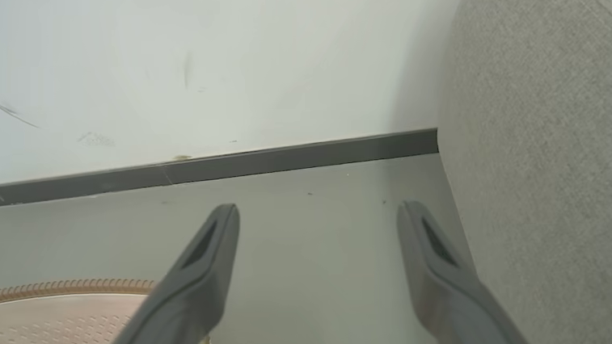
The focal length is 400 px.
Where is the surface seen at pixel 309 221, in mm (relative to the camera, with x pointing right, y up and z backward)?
(5, -67, -537)

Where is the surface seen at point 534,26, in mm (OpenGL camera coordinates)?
(126, 80, -226)

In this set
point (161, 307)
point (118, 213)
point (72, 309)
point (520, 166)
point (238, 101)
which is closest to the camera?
point (161, 307)

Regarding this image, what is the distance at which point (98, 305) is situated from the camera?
0.35 metres

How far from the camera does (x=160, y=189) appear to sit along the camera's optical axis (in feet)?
2.06

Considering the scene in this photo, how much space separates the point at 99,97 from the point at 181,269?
0.50 m

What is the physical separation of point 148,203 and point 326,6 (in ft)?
1.28

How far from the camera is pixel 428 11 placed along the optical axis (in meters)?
0.42

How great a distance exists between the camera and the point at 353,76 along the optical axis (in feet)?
1.58

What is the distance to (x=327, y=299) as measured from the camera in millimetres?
459

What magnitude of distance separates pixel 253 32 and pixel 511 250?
335mm

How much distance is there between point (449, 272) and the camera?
79 mm

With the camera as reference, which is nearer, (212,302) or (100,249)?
(212,302)

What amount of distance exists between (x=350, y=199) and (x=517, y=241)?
32.5 centimetres

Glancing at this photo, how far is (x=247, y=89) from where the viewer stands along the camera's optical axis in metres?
0.50

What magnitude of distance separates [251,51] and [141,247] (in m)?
0.31

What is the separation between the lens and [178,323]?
0.07 meters

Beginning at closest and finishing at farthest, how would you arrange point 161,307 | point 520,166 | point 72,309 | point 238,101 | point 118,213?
point 161,307 < point 520,166 < point 72,309 < point 238,101 < point 118,213

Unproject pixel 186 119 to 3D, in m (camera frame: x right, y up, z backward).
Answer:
(-0.159, 0.070, -0.536)

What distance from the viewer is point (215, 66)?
1.554 feet

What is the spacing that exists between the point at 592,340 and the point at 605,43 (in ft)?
0.42

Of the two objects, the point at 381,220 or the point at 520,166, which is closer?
the point at 520,166

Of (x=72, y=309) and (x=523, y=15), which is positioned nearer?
(x=523, y=15)
